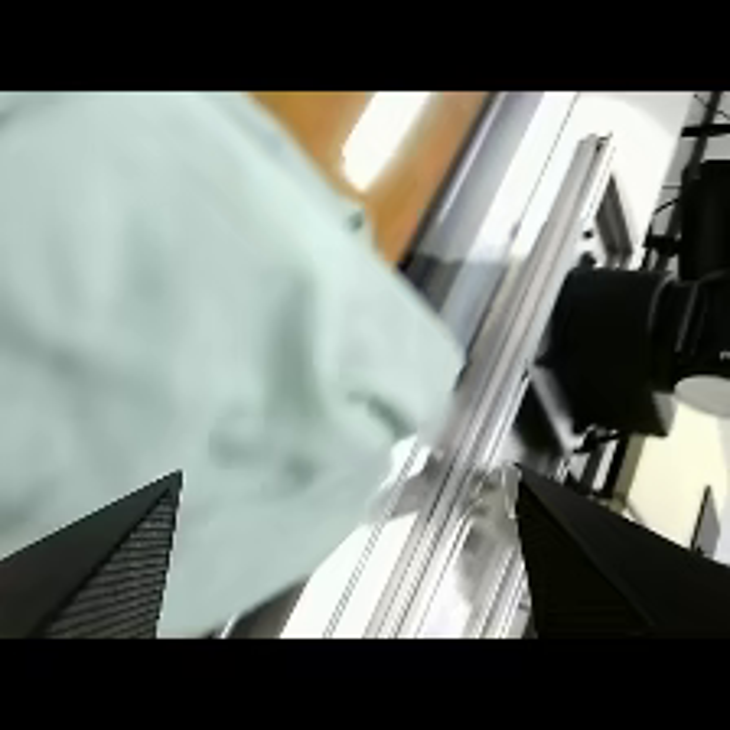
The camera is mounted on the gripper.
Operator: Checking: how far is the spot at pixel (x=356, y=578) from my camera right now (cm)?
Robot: 44.7cm.
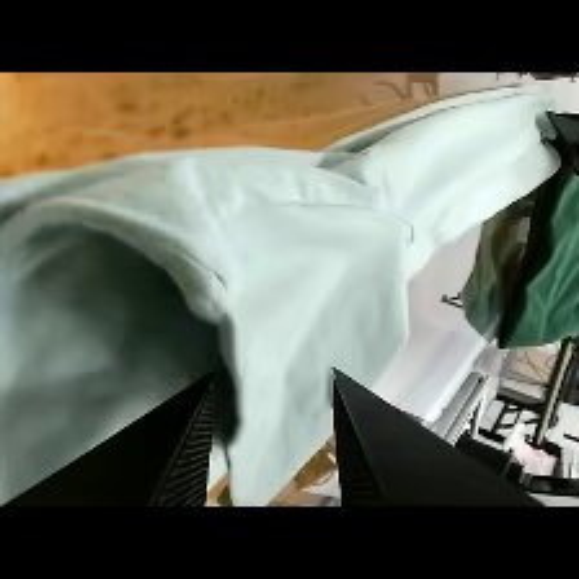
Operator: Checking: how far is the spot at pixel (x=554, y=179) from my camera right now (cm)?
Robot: 86.6cm.
